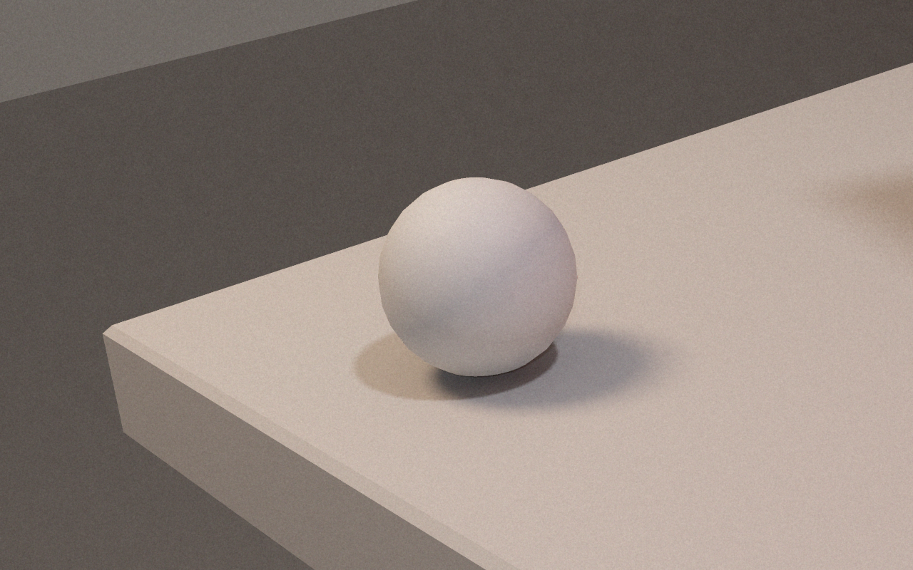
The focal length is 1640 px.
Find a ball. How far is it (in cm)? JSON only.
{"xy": [477, 276], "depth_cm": 30.9}
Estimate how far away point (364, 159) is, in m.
3.54
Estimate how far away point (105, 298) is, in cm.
288.6
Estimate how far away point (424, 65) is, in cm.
435.1
